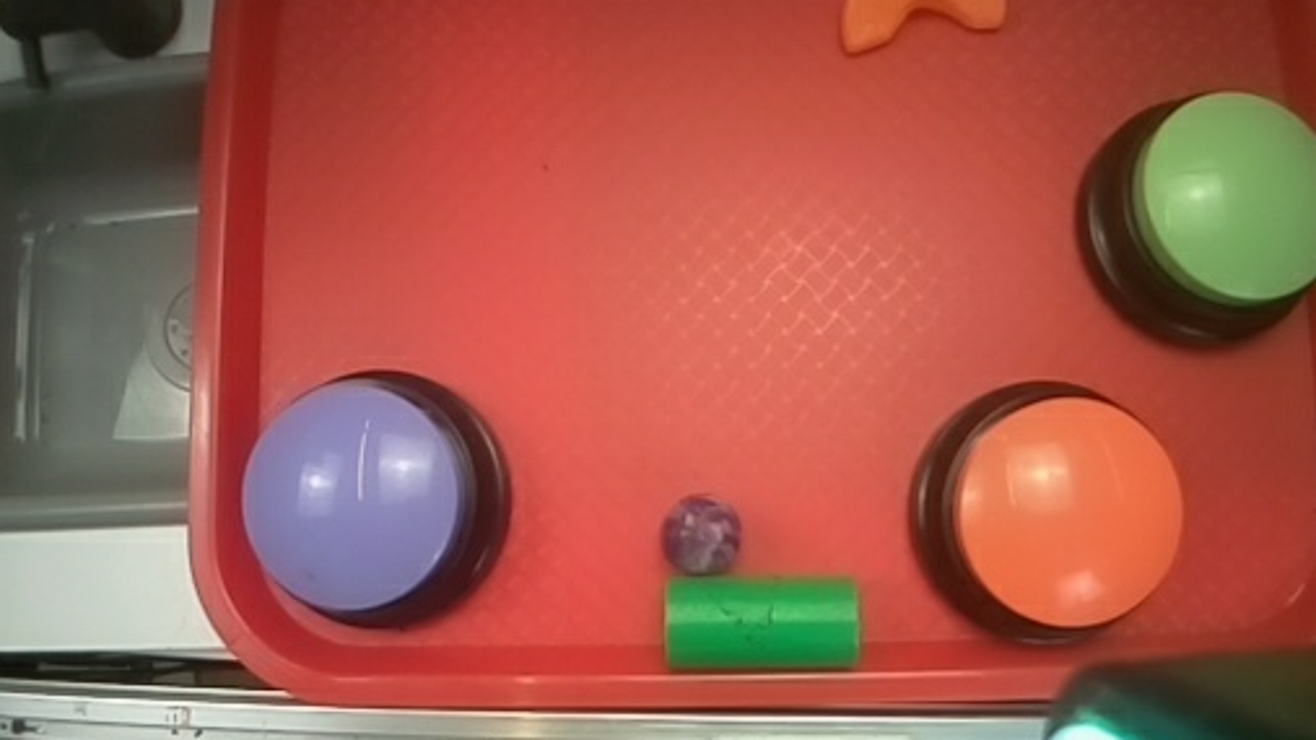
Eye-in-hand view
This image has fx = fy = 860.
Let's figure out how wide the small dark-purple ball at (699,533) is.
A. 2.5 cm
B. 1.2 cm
A
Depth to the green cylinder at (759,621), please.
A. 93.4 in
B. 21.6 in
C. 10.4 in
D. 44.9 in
C
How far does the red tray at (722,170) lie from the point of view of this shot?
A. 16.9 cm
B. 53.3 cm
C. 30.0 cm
C
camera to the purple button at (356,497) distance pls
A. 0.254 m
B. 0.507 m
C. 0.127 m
A
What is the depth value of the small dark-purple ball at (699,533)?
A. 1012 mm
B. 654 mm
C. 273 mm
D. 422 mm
C
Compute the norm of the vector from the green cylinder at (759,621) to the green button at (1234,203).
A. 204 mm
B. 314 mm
A
